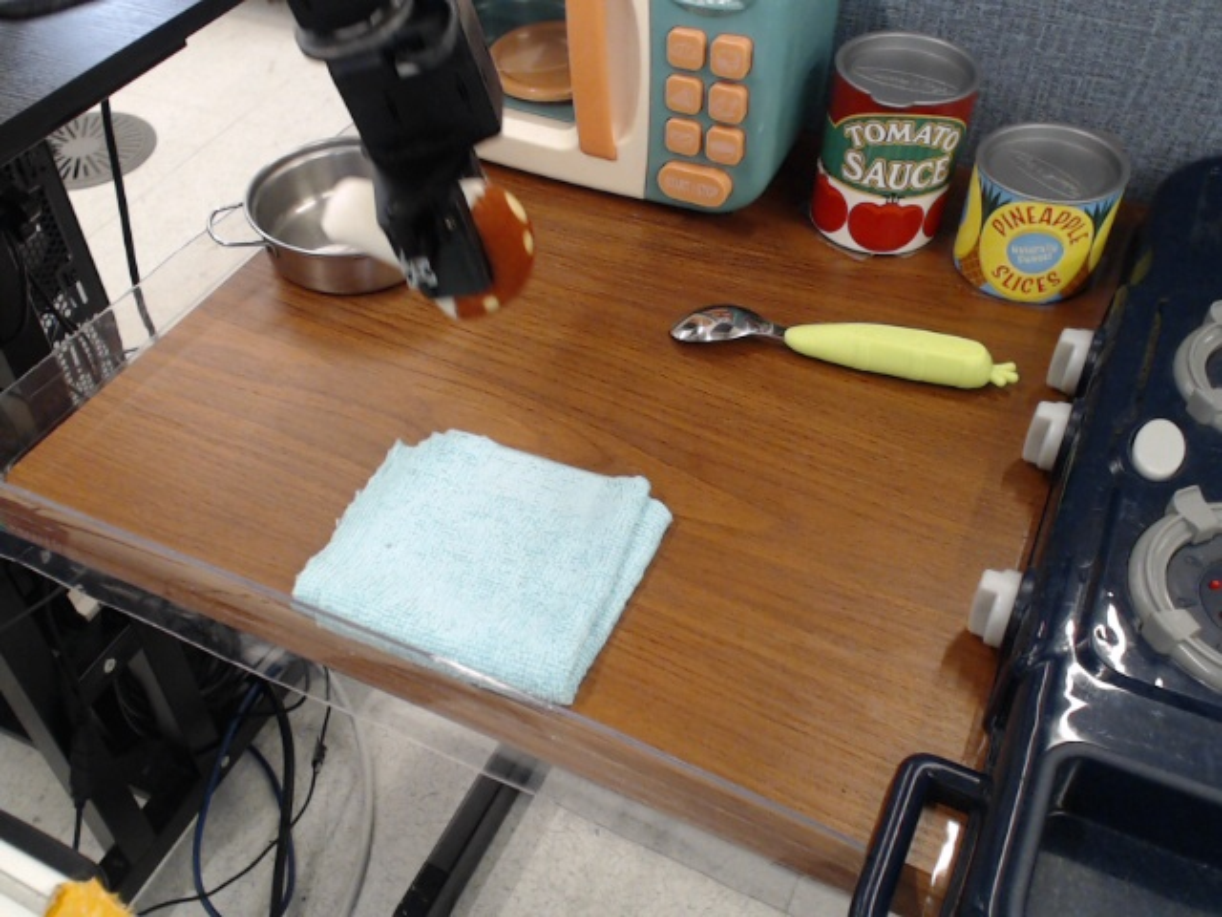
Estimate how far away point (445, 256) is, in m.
0.425
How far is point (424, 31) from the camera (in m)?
0.362
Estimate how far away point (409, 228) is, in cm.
38.2
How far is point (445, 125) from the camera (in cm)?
38.9
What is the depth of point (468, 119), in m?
0.388
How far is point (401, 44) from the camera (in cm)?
36.6
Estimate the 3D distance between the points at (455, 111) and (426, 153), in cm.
1.8
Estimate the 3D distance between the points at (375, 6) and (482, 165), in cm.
9.4
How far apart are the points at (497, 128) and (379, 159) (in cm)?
4.3
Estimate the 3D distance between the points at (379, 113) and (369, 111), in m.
0.003
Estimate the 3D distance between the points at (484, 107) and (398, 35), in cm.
3.6
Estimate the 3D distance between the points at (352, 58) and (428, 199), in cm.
5.4
